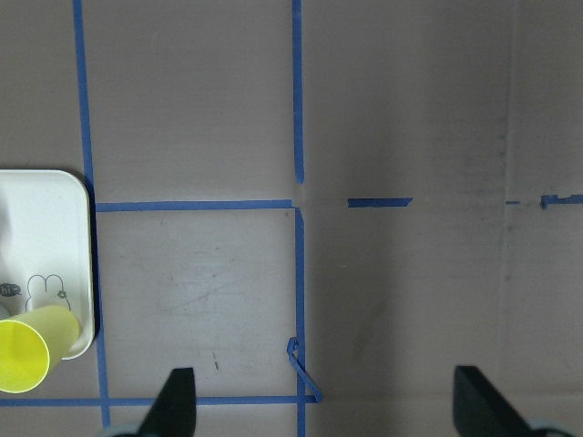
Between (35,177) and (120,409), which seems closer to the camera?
(35,177)

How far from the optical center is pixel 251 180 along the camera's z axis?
48.3 cm

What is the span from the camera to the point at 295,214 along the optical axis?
487 millimetres

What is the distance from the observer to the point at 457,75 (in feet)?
1.54

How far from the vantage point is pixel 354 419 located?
517mm

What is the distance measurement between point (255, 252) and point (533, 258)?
0.33 meters

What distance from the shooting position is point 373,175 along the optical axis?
482mm

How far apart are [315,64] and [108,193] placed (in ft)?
0.91

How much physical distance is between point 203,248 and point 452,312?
0.997 ft

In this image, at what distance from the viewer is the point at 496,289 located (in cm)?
49.8

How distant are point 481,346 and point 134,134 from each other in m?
0.48

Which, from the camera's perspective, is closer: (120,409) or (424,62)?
(424,62)

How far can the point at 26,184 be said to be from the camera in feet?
1.57

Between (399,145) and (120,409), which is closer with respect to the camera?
(399,145)

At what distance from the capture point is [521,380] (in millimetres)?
511

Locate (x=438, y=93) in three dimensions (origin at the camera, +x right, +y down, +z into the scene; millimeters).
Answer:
(160, -140, 472)

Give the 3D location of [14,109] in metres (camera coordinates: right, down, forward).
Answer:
(-0.317, -0.122, 0.473)
